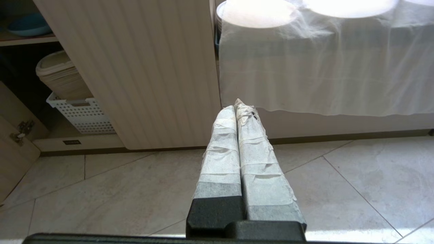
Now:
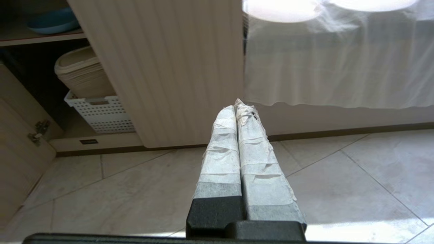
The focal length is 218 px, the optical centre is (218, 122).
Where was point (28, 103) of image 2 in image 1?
[11, 104]
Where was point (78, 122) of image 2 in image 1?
[64, 122]
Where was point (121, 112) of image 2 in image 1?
[103, 114]
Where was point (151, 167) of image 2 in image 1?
[132, 169]
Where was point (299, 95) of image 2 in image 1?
[276, 100]
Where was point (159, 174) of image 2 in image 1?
[140, 176]
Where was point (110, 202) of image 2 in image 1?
[89, 203]
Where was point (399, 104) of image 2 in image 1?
[379, 111]
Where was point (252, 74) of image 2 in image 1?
[227, 79]
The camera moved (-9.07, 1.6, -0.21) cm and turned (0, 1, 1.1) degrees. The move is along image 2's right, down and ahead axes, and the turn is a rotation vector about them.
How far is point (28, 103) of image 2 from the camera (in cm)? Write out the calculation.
Match in image 1: (11, 104)
Lens distortion: small
Corrected for the turn = (11, 104) rotated by (0, -1, -1.1) degrees = (3, 108)
Disparity in x = 3 - 28 = -25 px
Pixels from centre = 3 - 218 = -215 px
Depth = (focal length * move right - pixels from centre * move ahead) / disparity = (218 * (-9.07) - (-215) * (-0.21)) / (-25) = (-1977.26 - 45.15) / (-25) = -2022.41 / (-25) = 80.9 cm
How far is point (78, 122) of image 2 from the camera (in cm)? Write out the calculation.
Match in image 1: (64, 122)
Lens distortion: small
Corrected for the turn = (64, 122) rotated by (0, -1, -1.1) degrees = (58, 125)
Disparity in x = 58 - 78 = -20 px
Pixels from centre = 58 - 218 = -160 px
Depth = (focal length * move right - pixels from centre * move ahead) / disparity = (218 * (-9.07) - (-160) * (-0.21)) / (-20) = (-1977.26 - 33.6) / (-20) = -2010.86 / (-20) = 100.5 cm
